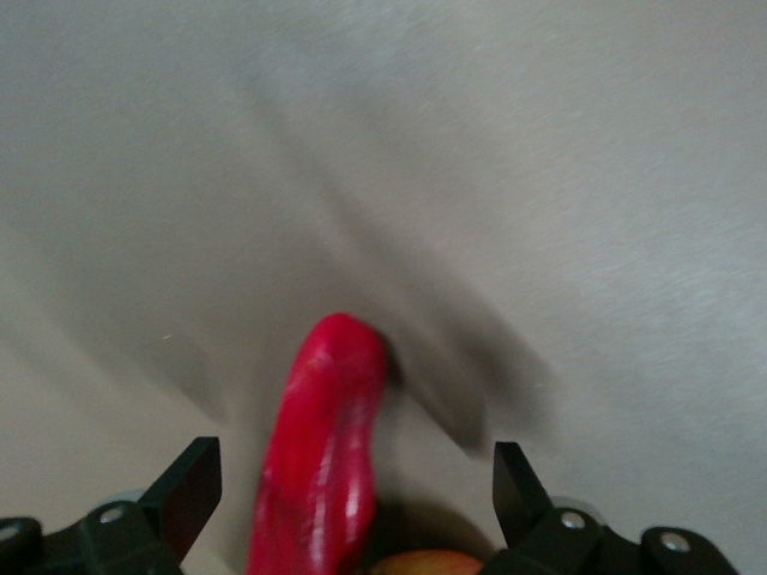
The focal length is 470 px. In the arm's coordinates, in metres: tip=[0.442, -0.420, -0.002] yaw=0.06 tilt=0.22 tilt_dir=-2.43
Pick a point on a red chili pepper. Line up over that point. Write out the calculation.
Red chili pepper: pixel (321, 460)
Where the gripper would land: (358, 468)
Error right in the image ≈ -0.003 m
Error up in the image ≈ 0.021 m
Image right, in the arm's axes = (cos(yaw), sin(yaw)) = (cos(0.06), sin(0.06)) = (0.998, 0.060)
Image up, in the arm's axes = (-sin(yaw), cos(yaw)) = (-0.060, 0.998)
Move = error right × image right + error up × image up = -0.003 × (0.998, 0.060) + 0.021 × (-0.060, 0.998) = (-0.004, 0.021) m
New position = tip + move = (0.442, -0.420) + (-0.004, 0.021) = (0.438, -0.399) m
Length of the move = √((-0.004)² + 0.021²) = 0.021 m
Lined up before moving (within 0.02 m)? 0.021 ≥ 0.02, so no
